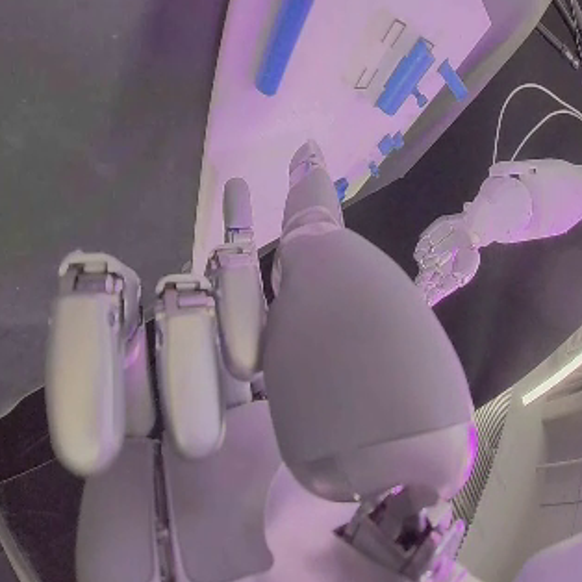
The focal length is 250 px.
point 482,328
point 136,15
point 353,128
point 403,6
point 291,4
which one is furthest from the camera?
point 482,328

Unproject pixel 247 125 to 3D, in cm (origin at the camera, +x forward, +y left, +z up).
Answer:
(15.3, 3.0, 9.0)

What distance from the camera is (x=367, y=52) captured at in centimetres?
14.1

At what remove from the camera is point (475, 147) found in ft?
1.94

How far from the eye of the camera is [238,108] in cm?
13.5

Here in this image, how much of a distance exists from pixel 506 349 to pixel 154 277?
123.3 centimetres

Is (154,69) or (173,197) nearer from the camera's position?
(154,69)

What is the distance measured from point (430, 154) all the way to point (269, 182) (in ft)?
2.43

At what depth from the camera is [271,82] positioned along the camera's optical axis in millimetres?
112

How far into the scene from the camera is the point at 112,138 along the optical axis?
0.10m

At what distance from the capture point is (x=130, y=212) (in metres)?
0.15

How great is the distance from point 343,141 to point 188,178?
187 mm

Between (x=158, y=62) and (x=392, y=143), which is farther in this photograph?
(x=392, y=143)

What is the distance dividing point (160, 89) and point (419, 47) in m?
0.19

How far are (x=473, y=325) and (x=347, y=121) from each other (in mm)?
1022

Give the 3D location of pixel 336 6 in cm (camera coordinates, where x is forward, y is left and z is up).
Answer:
(10.4, -2.7, 13.0)

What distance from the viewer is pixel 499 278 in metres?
0.77

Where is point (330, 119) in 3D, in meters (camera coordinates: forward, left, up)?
(0.209, -0.038, 0.128)

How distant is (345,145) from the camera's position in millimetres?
280

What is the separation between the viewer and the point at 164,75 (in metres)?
0.09

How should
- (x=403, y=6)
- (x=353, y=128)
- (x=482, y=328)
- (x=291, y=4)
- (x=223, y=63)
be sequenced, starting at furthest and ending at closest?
1. (x=482, y=328)
2. (x=353, y=128)
3. (x=403, y=6)
4. (x=223, y=63)
5. (x=291, y=4)

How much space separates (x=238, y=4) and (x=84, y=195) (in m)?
0.12

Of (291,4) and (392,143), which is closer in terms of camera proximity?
(291,4)
